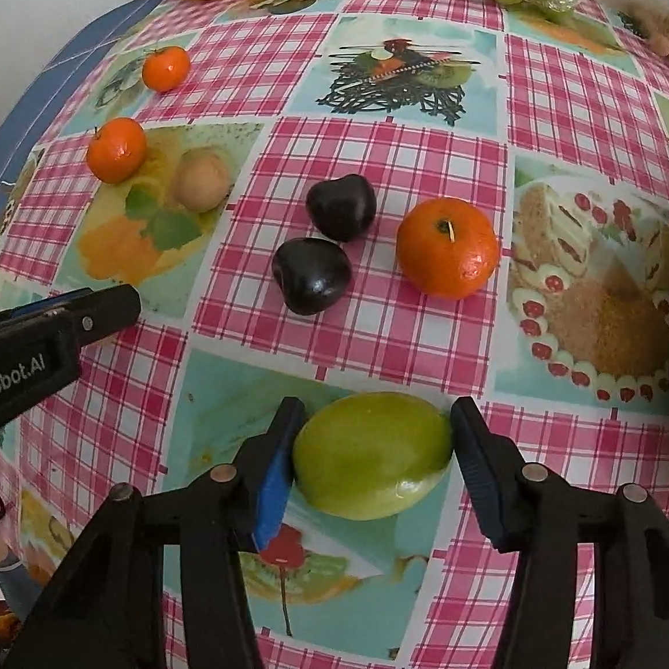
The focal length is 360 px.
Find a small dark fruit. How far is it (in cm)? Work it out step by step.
Pixel: (310, 268)
Opposite edges: (297, 238), (328, 306)
Apparent span = √((328 − 297)² + (306 − 238)²) = 75 px
Actual span ≈ 2.6 cm
Depth = focal length × actual span / apparent span = 360 × 2.6 / 75 = 12.5 cm
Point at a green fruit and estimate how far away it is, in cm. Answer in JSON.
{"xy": [371, 453], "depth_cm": 8.8}
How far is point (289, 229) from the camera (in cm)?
14.5
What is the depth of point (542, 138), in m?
0.154
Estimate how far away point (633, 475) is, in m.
0.109
